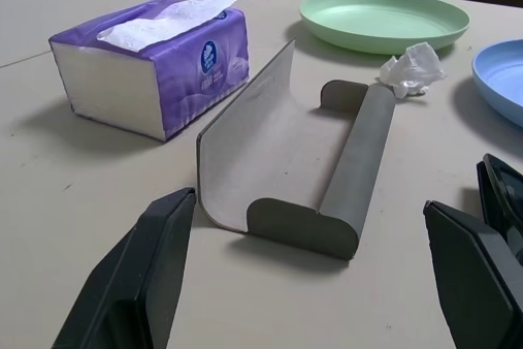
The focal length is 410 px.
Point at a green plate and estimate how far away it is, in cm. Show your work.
Position in the image: (374, 21)
Endpoints: (305, 22), (468, 22)
Size in the image = 468 - 305 = 163 px
True size ~ 19.4 cm
Depth = focal length * true size / size in the image = 410 * 19.4 / 163 = 48.8 cm
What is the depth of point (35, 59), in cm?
41.9
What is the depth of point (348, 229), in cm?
19.8
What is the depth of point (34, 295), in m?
0.190
